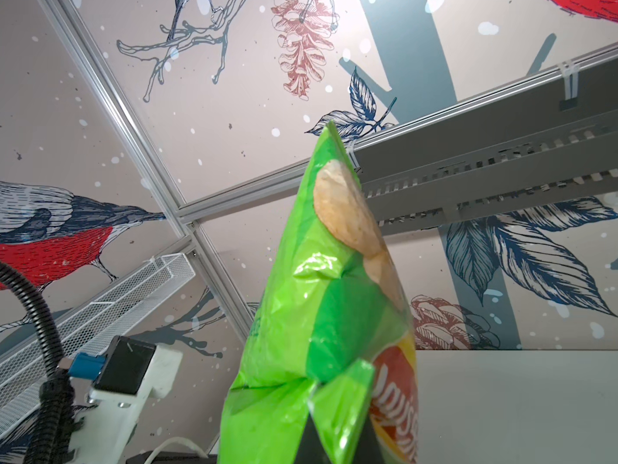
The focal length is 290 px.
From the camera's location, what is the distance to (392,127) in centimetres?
45.4

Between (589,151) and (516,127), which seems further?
(516,127)

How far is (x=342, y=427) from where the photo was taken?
6.6 centimetres

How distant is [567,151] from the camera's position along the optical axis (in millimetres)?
230

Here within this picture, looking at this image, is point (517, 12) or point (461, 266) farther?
point (461, 266)

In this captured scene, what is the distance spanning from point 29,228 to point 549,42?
0.817 m

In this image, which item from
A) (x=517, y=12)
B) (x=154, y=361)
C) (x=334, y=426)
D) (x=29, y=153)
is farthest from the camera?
(x=29, y=153)

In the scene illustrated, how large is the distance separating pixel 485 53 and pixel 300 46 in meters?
0.276

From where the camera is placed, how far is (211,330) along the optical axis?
0.778 meters

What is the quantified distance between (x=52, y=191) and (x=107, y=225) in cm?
9.9

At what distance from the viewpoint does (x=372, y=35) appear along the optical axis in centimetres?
41.0

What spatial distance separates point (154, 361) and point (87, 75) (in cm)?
65.1

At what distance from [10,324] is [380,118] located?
65.0cm

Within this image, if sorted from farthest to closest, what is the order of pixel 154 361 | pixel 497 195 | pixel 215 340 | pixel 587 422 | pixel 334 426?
pixel 215 340 > pixel 587 422 > pixel 497 195 > pixel 154 361 > pixel 334 426

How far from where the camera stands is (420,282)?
1.838ft

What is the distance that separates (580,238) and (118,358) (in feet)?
1.871

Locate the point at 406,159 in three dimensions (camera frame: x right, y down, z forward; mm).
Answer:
(146, -100, 417)

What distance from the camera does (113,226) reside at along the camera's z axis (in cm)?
63.8

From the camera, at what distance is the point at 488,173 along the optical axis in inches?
10.53

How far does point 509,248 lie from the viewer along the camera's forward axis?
0.456 metres

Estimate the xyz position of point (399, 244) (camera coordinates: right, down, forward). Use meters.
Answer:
(0.175, 0.022, 0.546)

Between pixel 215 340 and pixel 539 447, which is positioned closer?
pixel 539 447

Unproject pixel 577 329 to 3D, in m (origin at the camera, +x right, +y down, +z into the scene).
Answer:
(0.453, 0.154, 0.457)
